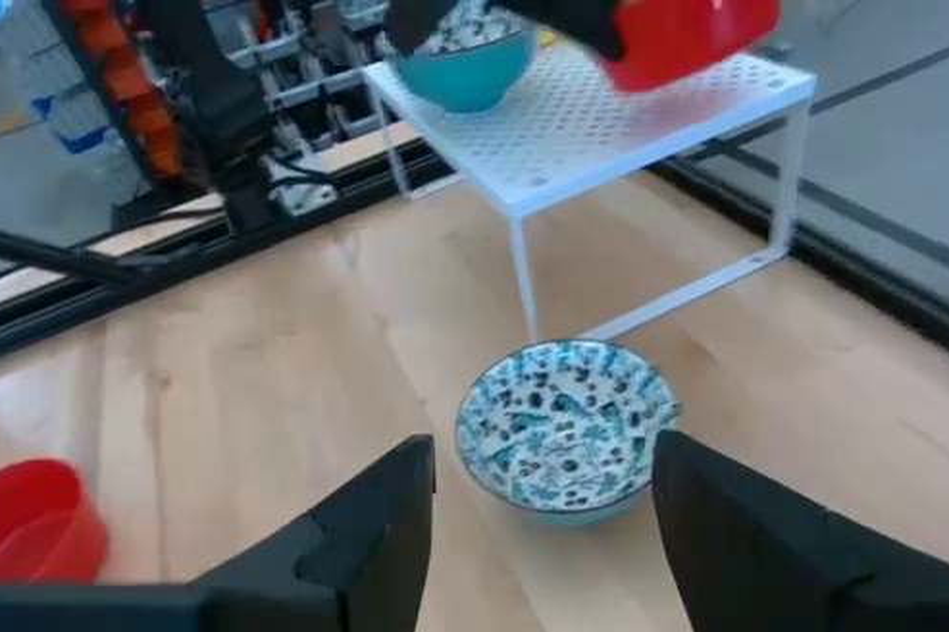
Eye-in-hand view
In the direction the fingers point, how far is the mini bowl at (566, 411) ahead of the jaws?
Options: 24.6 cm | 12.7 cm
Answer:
24.6 cm
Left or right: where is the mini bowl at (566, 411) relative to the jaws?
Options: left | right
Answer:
right
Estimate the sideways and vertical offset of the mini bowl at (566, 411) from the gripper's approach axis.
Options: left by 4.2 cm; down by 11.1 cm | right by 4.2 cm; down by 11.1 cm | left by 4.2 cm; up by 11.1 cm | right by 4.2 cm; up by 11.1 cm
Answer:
right by 4.2 cm; down by 11.1 cm
